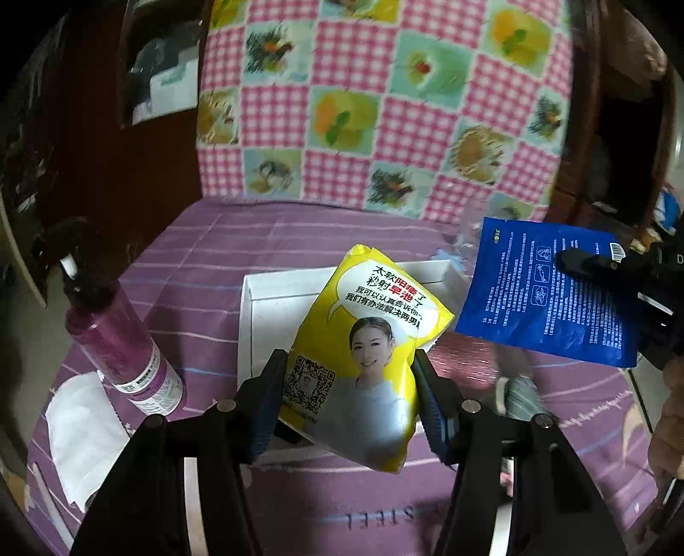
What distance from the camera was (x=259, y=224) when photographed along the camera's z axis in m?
0.452

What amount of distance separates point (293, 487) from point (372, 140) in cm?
48.3

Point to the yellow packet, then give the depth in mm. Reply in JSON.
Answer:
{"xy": [364, 338], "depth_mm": 109}

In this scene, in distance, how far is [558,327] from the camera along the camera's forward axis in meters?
0.117

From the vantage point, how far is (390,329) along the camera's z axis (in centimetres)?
11.2

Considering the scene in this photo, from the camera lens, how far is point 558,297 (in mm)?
124

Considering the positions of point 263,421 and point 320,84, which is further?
point 320,84

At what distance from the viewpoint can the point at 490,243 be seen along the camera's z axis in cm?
17.3

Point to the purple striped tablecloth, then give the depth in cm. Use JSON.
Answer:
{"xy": [214, 244], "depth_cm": 39.7}

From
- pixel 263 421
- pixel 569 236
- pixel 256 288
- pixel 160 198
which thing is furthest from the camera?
pixel 160 198

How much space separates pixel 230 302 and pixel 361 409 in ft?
0.848

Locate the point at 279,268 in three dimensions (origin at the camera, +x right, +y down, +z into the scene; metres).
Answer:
(-0.097, -0.026, 0.362)

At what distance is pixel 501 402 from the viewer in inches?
5.71

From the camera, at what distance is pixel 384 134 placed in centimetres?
38.8

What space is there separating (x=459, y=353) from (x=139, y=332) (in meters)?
0.283

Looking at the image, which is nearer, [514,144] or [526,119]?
[526,119]

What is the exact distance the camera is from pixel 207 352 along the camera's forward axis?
244mm

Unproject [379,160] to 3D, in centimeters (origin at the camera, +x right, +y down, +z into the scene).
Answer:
(5.7, -22.6, 42.8)

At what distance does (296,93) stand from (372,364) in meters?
0.440
